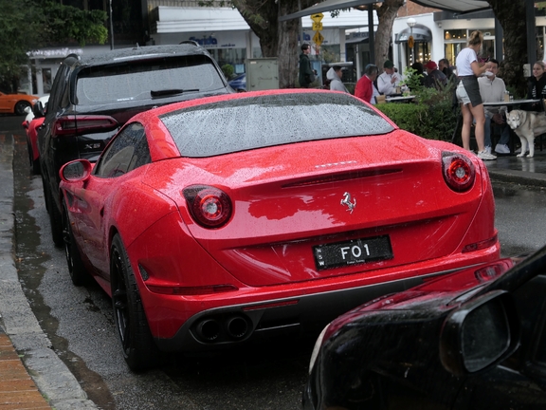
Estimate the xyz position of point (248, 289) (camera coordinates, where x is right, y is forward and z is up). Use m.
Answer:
(-0.11, 4.54, -0.40)

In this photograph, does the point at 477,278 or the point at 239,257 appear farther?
the point at 239,257

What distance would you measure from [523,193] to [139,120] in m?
6.94

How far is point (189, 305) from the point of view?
4.59 m

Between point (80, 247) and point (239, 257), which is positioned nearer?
point (239, 257)

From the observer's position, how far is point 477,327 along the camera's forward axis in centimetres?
205

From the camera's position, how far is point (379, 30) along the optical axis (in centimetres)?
3707

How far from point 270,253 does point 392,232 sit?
63 centimetres

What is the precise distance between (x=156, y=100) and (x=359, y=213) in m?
4.70

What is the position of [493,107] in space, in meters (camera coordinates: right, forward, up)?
(3.53, 15.42, 1.55)

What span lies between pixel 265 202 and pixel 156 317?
0.81 m

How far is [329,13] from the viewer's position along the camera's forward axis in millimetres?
52858

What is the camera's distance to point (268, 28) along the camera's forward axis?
28.1 meters

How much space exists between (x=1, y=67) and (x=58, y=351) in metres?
26.0

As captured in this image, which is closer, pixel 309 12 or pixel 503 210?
pixel 503 210

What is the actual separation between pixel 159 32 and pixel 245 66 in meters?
31.6

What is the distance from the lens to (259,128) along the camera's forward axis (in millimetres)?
5520

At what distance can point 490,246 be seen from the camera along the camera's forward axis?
5.01 m

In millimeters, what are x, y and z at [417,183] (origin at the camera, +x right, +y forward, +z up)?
(722, 4816, 107)

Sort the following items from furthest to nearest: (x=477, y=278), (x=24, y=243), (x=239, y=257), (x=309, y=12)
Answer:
1. (x=309, y=12)
2. (x=24, y=243)
3. (x=239, y=257)
4. (x=477, y=278)

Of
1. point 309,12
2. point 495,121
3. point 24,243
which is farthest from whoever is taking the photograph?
point 309,12

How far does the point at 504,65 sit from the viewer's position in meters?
18.1

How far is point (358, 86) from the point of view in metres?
18.1
